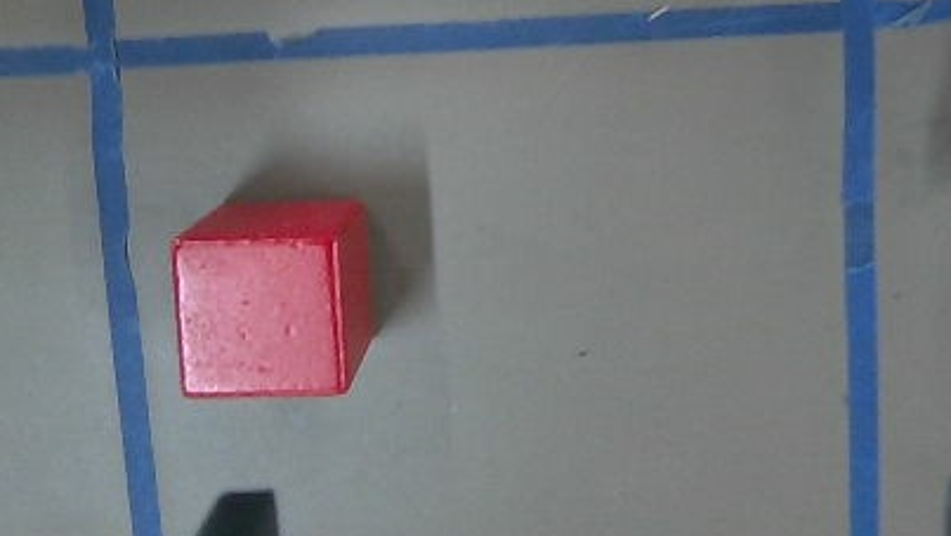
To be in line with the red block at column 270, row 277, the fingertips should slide 8.5 centimetres left.
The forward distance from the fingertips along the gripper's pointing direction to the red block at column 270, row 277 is 15.6 centimetres.
